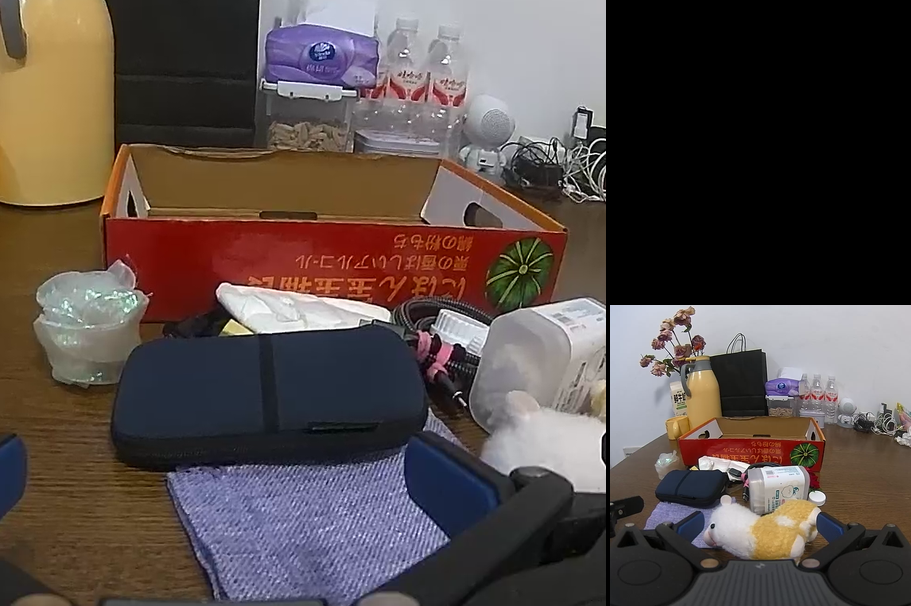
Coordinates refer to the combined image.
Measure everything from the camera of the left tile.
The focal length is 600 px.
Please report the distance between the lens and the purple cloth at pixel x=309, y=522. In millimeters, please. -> I'd estimate 230 millimeters.
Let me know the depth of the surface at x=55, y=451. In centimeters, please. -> Its depth is about 25.4 centimeters.
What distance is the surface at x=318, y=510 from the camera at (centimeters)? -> 23.8 centimeters.
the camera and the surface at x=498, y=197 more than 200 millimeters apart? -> Yes.
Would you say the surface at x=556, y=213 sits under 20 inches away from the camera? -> No.
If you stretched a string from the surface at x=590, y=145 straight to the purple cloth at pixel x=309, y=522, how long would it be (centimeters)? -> 87.7 centimeters
